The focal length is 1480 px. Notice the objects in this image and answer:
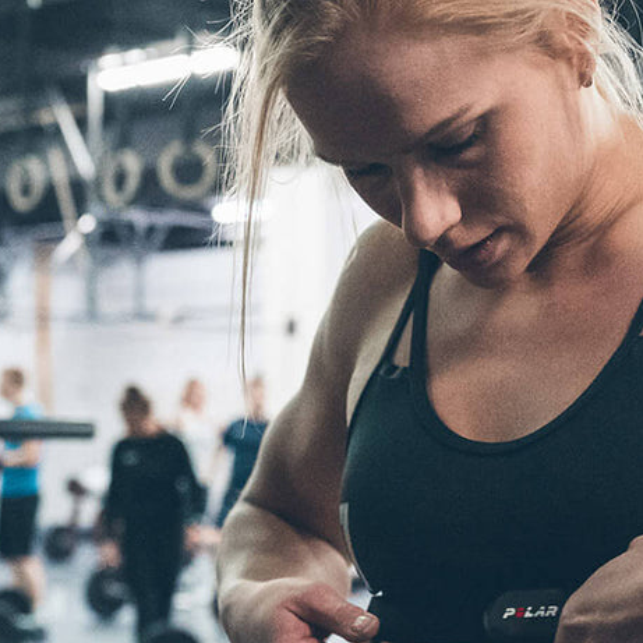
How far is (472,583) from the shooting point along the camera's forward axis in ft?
2.65

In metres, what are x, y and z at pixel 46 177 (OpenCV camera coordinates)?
(-1.83, -0.95, 9.97)

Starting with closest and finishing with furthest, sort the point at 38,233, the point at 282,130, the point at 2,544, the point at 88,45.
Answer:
1. the point at 282,130
2. the point at 2,544
3. the point at 88,45
4. the point at 38,233

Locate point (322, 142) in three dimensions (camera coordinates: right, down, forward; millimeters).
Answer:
(1, -99, 823)

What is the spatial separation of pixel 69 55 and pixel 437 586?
1003 centimetres

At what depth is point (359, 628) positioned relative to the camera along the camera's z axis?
0.84 metres

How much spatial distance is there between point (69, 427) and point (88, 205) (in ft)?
29.8

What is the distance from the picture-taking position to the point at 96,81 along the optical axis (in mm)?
9077

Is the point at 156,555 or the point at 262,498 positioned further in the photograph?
the point at 156,555

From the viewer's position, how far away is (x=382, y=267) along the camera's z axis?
3.36ft

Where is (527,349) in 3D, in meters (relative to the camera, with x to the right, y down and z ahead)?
(0.12, 0.02, 0.85)

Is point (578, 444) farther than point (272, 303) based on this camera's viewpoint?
No

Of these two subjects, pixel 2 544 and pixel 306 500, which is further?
pixel 2 544

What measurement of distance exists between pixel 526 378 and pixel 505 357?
0.09ft

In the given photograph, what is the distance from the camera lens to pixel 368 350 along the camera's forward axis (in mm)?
975

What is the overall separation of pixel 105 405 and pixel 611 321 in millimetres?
14770

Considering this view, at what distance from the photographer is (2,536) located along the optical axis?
7451 millimetres

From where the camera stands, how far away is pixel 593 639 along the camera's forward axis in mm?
669

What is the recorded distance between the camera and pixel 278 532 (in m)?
1.07

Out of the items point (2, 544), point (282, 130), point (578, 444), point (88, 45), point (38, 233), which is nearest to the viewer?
point (578, 444)

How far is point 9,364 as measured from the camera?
16.1m

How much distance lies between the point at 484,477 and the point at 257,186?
10.1 inches

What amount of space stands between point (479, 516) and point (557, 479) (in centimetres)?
5
